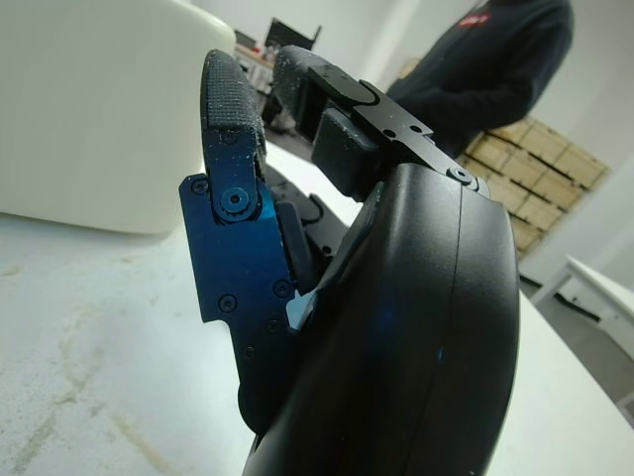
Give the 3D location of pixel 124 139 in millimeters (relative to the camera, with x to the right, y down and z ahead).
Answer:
(-116, -60, 188)

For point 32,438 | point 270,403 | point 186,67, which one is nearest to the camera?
point 270,403

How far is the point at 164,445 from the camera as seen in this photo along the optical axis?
144 millimetres

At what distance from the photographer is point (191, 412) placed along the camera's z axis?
0.16 metres

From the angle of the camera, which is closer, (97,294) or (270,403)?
(270,403)

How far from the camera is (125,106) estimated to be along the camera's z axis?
0.583ft

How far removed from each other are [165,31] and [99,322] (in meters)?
0.17

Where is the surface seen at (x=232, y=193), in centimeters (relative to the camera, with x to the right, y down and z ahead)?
(-1.8, -0.9, 7.0)

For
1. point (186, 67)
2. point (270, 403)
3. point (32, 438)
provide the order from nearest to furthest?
point (270, 403), point (32, 438), point (186, 67)

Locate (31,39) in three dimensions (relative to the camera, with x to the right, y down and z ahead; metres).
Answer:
(-0.141, -0.099, 0.146)

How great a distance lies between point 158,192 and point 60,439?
5.86 inches

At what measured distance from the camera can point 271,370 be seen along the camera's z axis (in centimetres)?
6.8

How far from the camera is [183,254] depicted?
0.25 meters

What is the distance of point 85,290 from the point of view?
18.9 centimetres

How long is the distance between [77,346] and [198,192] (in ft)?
0.50

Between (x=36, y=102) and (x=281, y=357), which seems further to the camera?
(x=36, y=102)

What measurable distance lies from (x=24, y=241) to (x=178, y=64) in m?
0.15

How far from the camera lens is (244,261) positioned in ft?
0.23

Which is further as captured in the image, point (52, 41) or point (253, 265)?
point (52, 41)

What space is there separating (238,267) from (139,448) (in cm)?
13.2

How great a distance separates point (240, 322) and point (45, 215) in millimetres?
212

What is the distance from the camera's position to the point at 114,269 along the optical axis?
21.0cm

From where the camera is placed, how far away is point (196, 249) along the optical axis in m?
0.07
